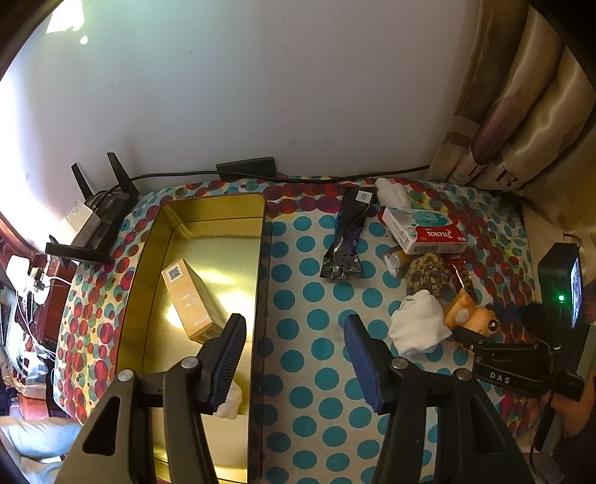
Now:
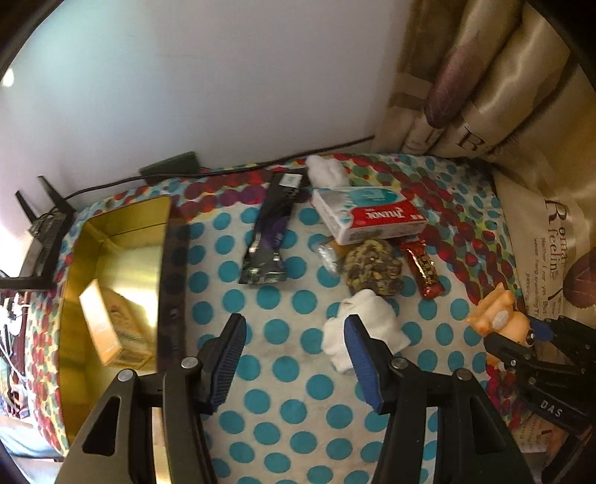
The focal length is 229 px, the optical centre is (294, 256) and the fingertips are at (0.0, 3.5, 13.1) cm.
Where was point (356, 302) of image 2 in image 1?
[417, 298]
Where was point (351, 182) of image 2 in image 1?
[411, 204]
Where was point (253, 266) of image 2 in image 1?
[335, 264]
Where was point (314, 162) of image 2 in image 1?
[384, 184]
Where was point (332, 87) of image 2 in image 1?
[400, 121]
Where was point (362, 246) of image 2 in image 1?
[423, 257]
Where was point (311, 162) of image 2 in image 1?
[381, 184]
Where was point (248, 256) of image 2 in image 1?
[330, 255]
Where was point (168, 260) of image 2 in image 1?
[263, 250]
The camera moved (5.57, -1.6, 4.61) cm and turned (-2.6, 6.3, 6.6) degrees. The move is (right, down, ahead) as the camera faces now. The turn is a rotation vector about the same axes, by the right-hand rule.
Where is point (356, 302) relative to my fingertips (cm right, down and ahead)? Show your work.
In image 1: (417, 298)
Lens distortion: too large to triangulate
Depth ≈ 17.1 cm
Right of the camera ≈ 4.8 cm
Down from the camera ≈ 3.5 cm
From the fingertips = (right, down, depth) − fingertips = (4.8, 3.5, 17.1) − (0.0, 3.5, 13.1) = (4.8, 0.0, 4.0) cm
Would closing now pinch that exact spot? no
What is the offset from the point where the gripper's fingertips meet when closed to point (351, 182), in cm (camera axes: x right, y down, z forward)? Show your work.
In image 1: (411, 204)
Lens distortion: too large to triangulate
Depth ≈ 28.4 cm
Right of the camera ≈ 7.6 cm
Down from the camera ≈ -9.8 cm
From the fingertips = (right, down, depth) − fingertips = (7.6, -9.8, 28.4) − (0.0, 3.5, 13.1) = (7.6, -13.3, 15.3) cm
Would closing now pinch that exact spot? no
